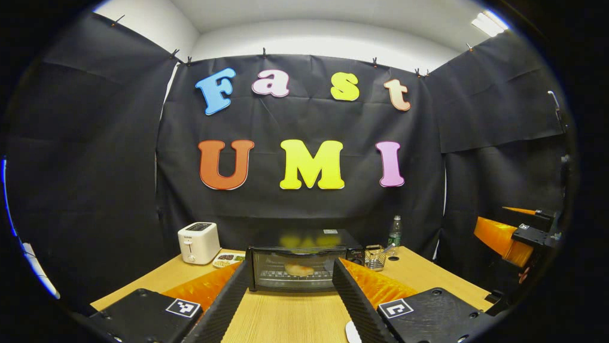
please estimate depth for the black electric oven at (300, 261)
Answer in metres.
approx. 0.466 metres
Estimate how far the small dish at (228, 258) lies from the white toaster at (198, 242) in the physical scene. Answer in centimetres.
approx. 16.4 centimetres
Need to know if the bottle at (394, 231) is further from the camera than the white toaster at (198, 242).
yep
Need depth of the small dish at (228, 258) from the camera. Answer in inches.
approx. 26.5 inches
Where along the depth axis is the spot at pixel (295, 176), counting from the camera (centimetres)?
approx. 96.6 centimetres
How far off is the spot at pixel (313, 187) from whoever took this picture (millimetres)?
approx. 966 millimetres
